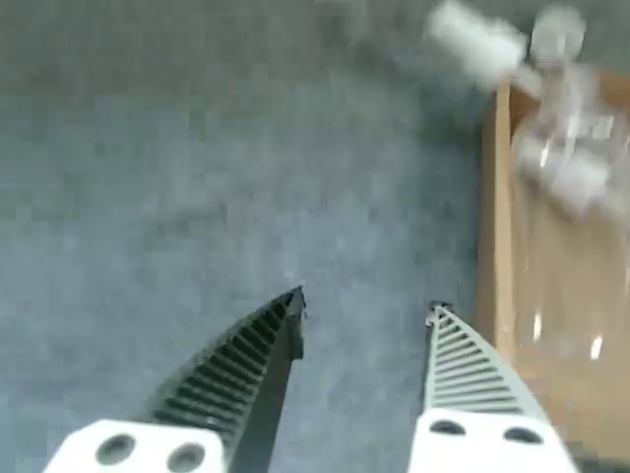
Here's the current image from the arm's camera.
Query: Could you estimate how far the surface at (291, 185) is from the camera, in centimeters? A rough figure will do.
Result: 22
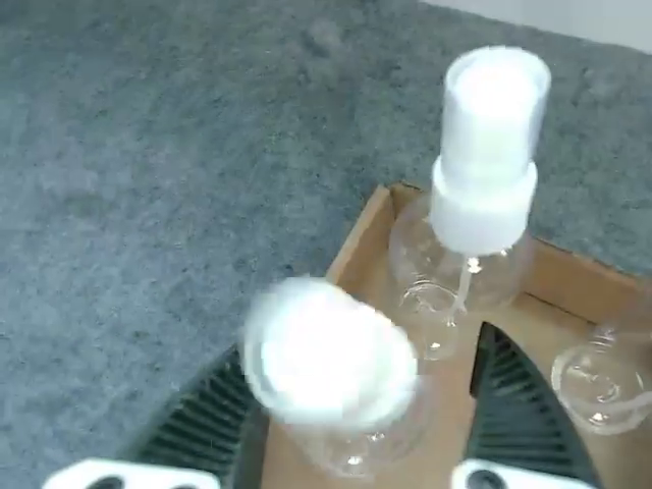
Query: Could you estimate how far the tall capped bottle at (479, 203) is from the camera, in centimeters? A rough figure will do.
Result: 10
